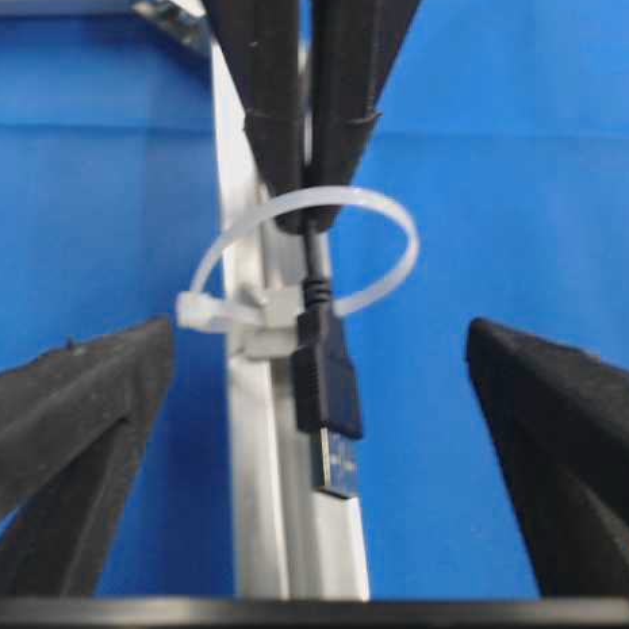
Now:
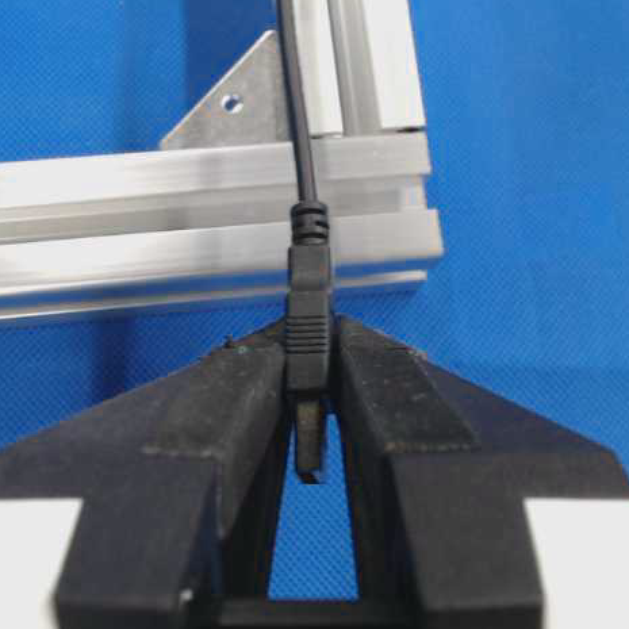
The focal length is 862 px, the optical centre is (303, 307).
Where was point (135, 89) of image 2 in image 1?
out of view
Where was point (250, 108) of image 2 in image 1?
out of view
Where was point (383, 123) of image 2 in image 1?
out of view
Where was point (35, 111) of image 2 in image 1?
out of view
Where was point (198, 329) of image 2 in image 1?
out of view
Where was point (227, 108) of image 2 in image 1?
out of view
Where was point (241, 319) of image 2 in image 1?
out of view
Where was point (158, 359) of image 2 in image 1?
out of view
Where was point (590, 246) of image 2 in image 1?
out of view
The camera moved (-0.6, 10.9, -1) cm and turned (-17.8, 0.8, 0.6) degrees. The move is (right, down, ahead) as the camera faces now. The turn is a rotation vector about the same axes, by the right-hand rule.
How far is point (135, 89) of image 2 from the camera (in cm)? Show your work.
Match in image 1: out of view, so can't triangulate
Depth ≈ 21.9 cm
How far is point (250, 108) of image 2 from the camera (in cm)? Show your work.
Match in image 1: out of view, so can't triangulate
Depth ≈ 19.9 cm
